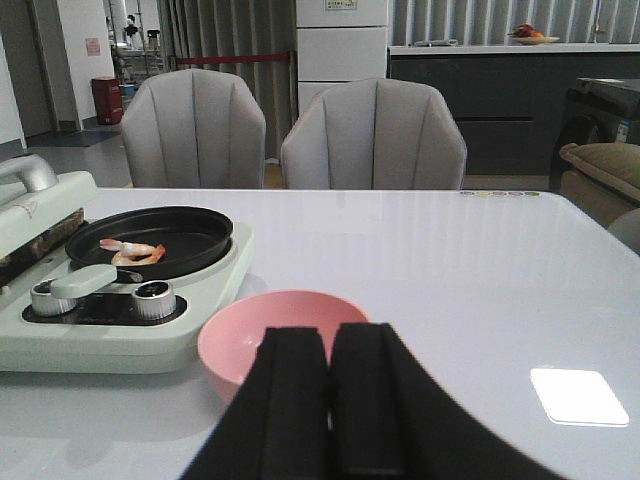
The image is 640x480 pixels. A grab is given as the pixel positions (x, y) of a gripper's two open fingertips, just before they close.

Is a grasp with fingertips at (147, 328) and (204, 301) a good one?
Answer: No

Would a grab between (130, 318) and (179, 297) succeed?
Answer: Yes

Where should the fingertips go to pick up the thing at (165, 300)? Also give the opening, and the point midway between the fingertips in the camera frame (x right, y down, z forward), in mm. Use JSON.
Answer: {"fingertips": [[119, 312], [189, 299]], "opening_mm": 54, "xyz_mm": [-132, 63, 403]}

